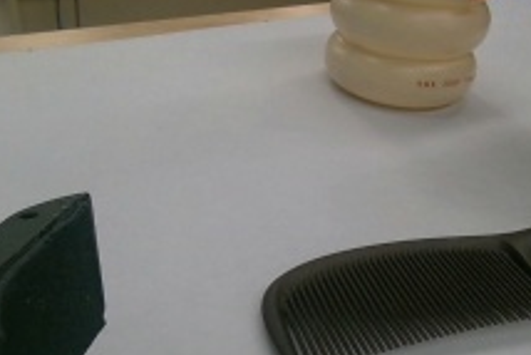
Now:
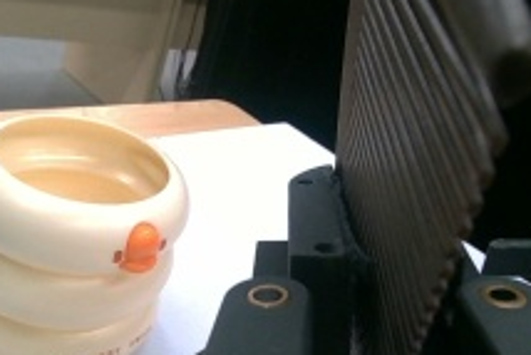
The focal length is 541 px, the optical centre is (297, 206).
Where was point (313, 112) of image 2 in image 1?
hidden
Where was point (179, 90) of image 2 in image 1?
hidden
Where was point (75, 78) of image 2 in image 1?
hidden
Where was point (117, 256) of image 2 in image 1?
out of view
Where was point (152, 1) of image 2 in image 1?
out of view
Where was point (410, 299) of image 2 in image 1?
on the gripper
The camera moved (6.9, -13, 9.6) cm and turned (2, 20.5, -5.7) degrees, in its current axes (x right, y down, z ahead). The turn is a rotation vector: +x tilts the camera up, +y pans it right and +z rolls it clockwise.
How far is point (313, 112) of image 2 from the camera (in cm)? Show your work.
In image 1: hidden, so can't triangulate
Depth by eye ≈ 145.2 cm
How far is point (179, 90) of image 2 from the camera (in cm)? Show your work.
In image 1: hidden, so can't triangulate
Depth by eye ≈ 192.6 cm
